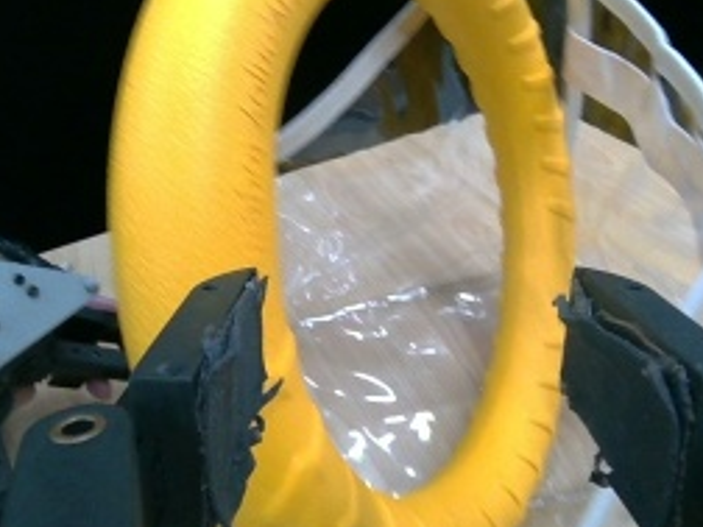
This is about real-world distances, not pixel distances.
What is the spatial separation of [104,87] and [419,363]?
36.22 inches

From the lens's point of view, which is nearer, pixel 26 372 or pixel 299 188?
pixel 26 372

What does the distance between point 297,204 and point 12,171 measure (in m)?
0.82

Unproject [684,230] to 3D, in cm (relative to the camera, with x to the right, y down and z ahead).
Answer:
(25.8, -2.6, 46.4)

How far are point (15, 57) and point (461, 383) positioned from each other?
3.221 ft

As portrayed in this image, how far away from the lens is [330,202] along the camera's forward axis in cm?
52.5

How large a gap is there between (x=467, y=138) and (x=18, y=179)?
0.90 m

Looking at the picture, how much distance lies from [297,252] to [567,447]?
24.8 centimetres

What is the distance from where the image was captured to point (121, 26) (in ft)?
3.37

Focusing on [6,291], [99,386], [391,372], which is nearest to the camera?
[6,291]

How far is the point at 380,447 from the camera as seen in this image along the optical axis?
1.097ft

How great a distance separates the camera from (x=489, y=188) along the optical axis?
52.5cm

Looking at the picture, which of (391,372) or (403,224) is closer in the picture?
(391,372)

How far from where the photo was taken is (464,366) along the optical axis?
37.3cm

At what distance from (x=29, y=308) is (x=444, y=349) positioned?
0.24 m

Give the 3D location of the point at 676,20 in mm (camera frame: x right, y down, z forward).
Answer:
(673, -503, 1251)

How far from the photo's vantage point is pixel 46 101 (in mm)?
1059

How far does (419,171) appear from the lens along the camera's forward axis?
55.4 centimetres

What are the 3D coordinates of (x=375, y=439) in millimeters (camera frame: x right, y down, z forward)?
(13, 99, 339)

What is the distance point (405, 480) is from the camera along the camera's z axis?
0.32 meters

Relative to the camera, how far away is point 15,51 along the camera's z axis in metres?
1.00

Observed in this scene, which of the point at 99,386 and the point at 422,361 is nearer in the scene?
the point at 99,386

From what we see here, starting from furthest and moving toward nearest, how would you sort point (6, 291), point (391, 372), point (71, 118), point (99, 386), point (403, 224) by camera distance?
point (71, 118) > point (403, 224) > point (391, 372) > point (99, 386) > point (6, 291)
